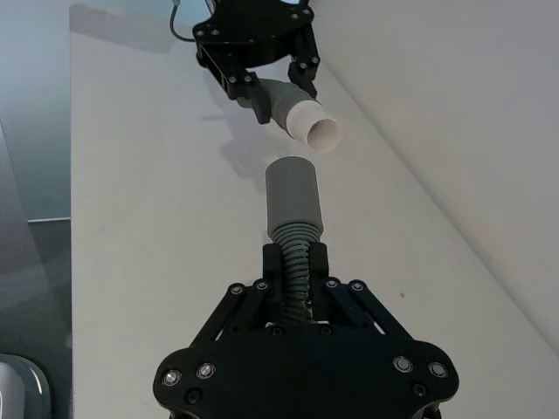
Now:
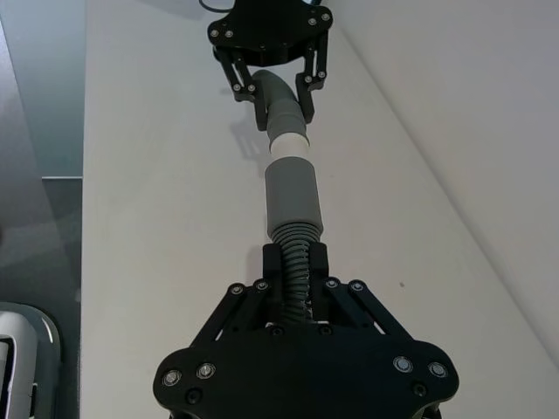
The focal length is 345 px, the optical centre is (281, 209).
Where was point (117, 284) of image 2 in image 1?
[116, 310]
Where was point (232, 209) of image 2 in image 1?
[228, 229]
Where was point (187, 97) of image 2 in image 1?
[176, 125]
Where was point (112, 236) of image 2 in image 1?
[108, 263]
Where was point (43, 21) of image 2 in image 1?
[29, 67]
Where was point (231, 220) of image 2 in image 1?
[228, 240]
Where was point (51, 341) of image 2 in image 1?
[41, 392]
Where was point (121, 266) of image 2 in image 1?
[119, 292]
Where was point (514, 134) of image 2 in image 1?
[493, 139]
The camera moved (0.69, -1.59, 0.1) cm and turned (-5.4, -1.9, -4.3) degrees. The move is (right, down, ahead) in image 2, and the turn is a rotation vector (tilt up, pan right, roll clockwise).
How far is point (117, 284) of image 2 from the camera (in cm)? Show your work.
Same point in image 1: (116, 310)
Lens distortion: small
With the camera's turn undone = (116, 310) rotated by (5.4, 1.9, 4.3) degrees = (127, 263)
Disparity in y = 263 - 284 = -21 px
Pixels from centre = 263 - 209 = 54 px
Depth = (focal length × move down - pixels from centre × move ahead) / disparity = (345 × (-1.59) - 54 × 0.1) / (-21) = (-548.55 - 5.4) / (-21) = -553.95 / (-21) = 26.4 cm
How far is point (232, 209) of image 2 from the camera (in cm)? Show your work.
Same point in image 1: (228, 229)
Lens distortion: small
With the camera's turn undone = (228, 229) rotated by (5.4, 1.9, 4.3) degrees = (240, 193)
Disparity in y = 193 - 209 = -16 px
Pixels from centre = 193 - 209 = -16 px
Depth = (focal length × move down - pixels from centre × move ahead) / disparity = (345 × (-1.59) - (-16) × 0.1) / (-16) = (-548.55 - (-1.6)) / (-16) = -546.95 / (-16) = 34.2 cm
